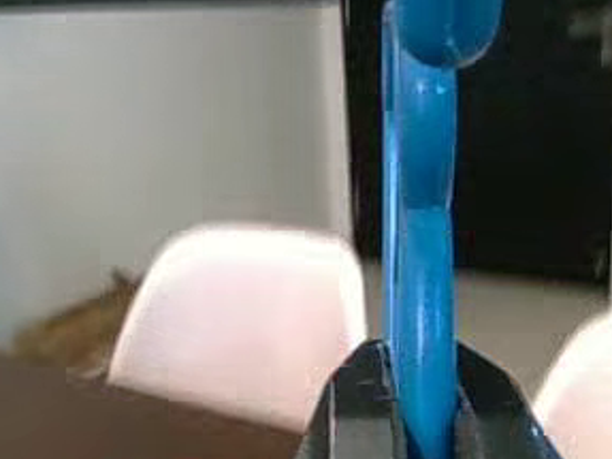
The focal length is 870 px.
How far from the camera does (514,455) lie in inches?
3.03

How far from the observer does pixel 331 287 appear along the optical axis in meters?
0.807

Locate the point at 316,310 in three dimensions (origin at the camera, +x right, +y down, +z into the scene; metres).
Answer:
(0.010, 0.075, 0.806)

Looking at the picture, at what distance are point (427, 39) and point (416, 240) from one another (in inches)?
0.76

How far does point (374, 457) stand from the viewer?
79mm

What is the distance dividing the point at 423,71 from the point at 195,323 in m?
0.792

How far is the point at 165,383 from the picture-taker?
0.855 m

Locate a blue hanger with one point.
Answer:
[423, 161]

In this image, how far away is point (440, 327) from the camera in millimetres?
84

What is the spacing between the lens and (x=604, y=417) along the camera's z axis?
64.7 cm

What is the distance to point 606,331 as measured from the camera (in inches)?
27.35

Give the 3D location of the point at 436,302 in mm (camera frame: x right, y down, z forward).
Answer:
(13, 7, 84)

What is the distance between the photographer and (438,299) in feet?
0.277
